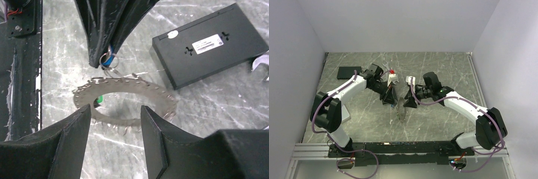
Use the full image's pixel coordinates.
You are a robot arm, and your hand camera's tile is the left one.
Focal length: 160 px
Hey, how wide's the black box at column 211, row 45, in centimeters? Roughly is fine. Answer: Around 10 cm across.
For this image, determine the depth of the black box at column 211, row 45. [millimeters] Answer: It's about 271 mm away.
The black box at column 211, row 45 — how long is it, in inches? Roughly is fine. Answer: Estimated 6 in.
